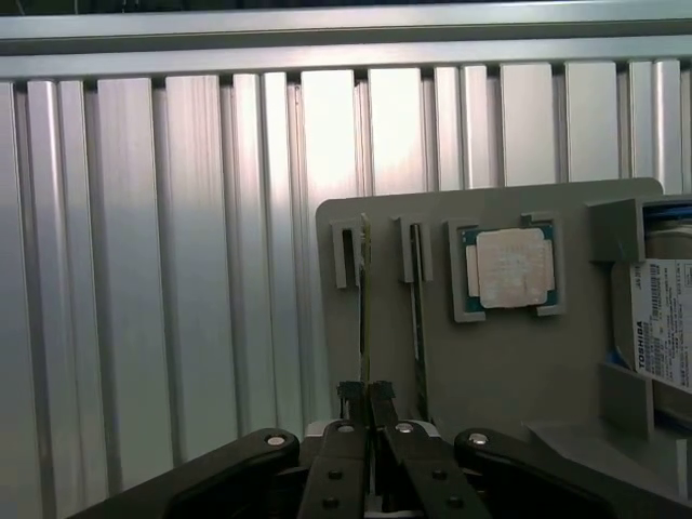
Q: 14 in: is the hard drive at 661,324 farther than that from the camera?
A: no
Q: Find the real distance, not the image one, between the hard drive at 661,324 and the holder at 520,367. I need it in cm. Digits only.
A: 7.3
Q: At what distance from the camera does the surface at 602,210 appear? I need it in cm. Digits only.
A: 22.9
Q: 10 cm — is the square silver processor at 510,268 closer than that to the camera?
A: no
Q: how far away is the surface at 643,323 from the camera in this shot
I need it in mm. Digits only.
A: 214
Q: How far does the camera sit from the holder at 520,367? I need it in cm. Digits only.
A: 24.6
